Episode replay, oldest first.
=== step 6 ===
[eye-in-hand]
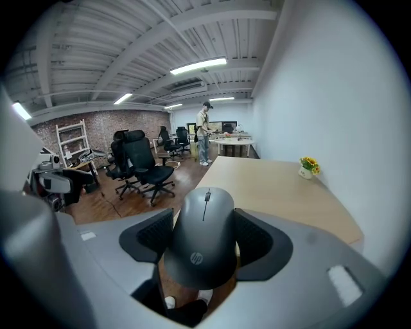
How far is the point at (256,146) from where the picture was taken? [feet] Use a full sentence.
The camera is separated from the point at (256,146) by 12.5 ft.
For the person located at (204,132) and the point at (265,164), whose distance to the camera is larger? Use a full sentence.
For the person located at (204,132) versus the point at (265,164), the deeper object is the person located at (204,132).
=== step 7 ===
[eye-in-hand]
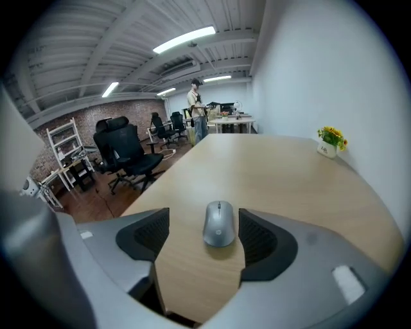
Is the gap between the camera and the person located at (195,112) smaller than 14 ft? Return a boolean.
true
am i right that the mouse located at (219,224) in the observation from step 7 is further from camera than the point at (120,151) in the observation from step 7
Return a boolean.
false
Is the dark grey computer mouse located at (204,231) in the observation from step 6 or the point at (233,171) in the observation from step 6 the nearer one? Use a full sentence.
Comparing the dark grey computer mouse located at (204,231) in the observation from step 6 and the point at (233,171) in the observation from step 6, the smaller distance from the camera belongs to the dark grey computer mouse located at (204,231) in the observation from step 6.
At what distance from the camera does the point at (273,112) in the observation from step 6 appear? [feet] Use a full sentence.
The camera is separated from the point at (273,112) in the observation from step 6 by 5.8 ft.
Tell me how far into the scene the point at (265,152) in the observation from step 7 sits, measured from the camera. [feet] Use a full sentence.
The distance from the camera to the point at (265,152) in the observation from step 7 comes out to 1.6 ft.
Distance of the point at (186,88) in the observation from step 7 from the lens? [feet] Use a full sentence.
Seen from the camera, the point at (186,88) in the observation from step 7 lies at a depth of 16.8 ft.
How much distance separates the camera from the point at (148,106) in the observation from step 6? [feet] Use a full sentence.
The point at (148,106) in the observation from step 6 sits 16.9 ft from the camera.
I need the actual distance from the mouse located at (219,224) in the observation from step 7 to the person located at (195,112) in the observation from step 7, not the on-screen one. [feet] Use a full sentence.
Measured in 3D, the distance from the mouse located at (219,224) in the observation from step 7 to the person located at (195,112) in the observation from step 7 is 8.2 ft.
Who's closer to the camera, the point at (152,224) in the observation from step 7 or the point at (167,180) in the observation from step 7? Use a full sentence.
Measured from the camera, the closer of the point at (152,224) in the observation from step 7 and the point at (167,180) in the observation from step 7 is the point at (152,224) in the observation from step 7.
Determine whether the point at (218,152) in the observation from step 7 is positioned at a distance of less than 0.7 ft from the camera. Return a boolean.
false
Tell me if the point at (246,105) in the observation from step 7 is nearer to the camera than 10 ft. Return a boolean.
false
